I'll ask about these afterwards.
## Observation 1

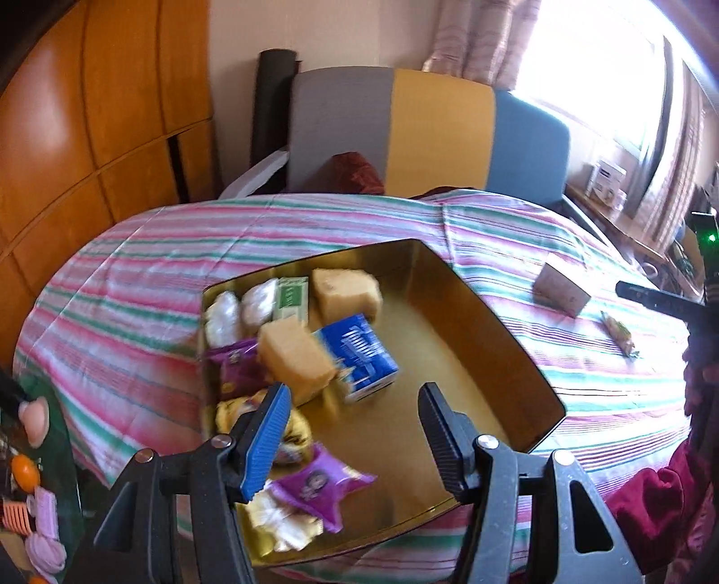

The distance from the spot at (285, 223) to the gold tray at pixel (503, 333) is 375 millimeters.
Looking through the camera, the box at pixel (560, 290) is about 337 millimeters away.
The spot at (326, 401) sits 237 millimeters from the camera.
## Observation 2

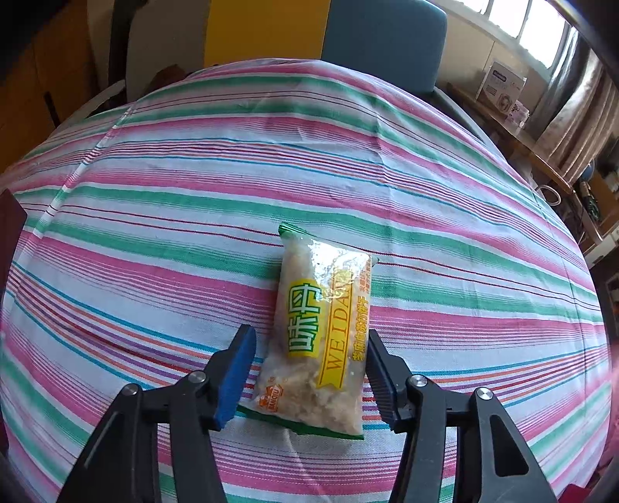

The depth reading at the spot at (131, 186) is 157 millimeters.
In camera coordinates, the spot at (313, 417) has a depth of 88 millimeters.
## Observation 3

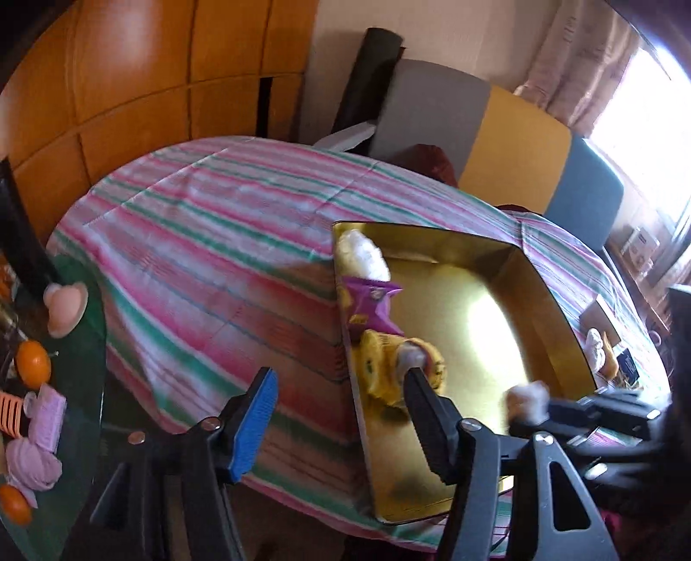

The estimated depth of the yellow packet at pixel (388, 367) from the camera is 180 millimeters.
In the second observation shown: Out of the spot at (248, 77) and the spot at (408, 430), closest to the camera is the spot at (408, 430).
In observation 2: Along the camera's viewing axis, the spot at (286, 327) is 105 millimeters out.
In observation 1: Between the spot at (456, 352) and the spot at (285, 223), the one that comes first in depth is the spot at (456, 352).
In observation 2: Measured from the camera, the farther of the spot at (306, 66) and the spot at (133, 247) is the spot at (306, 66).
